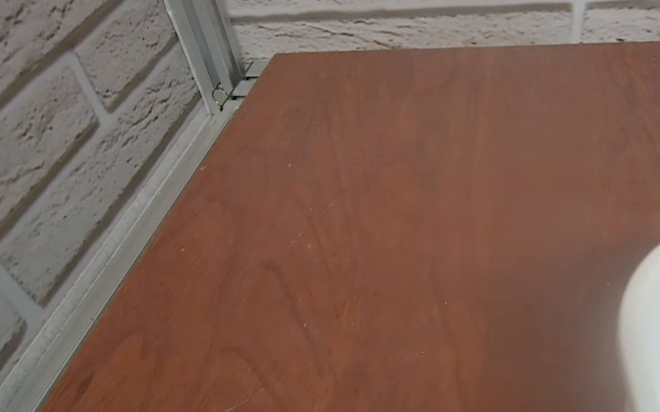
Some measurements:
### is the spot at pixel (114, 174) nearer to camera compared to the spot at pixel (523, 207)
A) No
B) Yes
A) No

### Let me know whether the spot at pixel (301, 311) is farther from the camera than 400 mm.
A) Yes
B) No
B) No

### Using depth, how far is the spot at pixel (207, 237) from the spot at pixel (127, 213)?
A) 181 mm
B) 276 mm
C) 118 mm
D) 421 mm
C) 118 mm

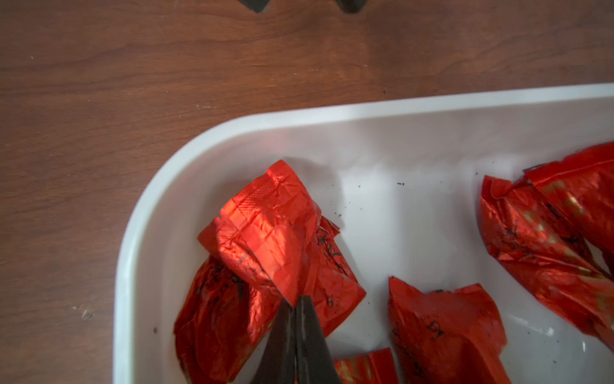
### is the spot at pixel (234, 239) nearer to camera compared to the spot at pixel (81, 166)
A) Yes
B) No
A) Yes

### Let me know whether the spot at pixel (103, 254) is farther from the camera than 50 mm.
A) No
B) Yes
B) Yes

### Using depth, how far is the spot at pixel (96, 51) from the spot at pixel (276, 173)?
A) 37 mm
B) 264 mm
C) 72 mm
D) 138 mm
D) 138 mm

